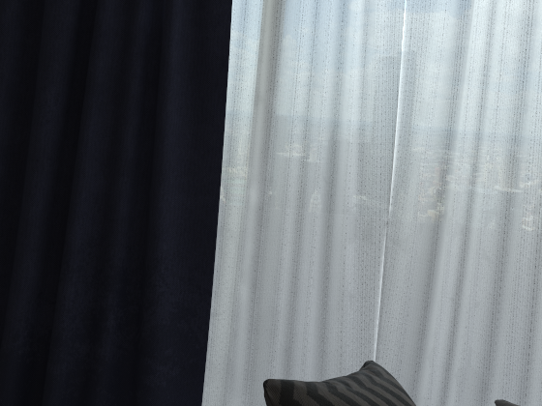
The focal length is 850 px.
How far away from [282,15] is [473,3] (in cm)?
67

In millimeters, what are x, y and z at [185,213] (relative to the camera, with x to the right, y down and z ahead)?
(-306, 36, 3046)

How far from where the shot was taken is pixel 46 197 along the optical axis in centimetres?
306

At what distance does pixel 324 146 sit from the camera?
3.08m

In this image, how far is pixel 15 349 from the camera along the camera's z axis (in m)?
3.03

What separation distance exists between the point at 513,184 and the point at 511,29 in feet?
1.82

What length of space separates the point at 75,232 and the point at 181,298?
1.46ft

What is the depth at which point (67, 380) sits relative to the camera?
3.05m

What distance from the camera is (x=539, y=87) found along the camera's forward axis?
3.03m

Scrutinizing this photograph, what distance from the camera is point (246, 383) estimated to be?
307 centimetres

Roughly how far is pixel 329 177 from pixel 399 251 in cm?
36

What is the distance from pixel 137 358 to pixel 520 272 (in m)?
1.38

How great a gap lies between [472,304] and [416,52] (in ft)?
3.00

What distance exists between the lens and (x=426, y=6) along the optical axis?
303 cm

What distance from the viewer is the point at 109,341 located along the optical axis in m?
3.05

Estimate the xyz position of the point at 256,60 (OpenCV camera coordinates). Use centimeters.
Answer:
(-5, -53, 313)

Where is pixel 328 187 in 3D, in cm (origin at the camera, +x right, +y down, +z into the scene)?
(20, -6, 302)

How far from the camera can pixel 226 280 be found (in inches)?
122
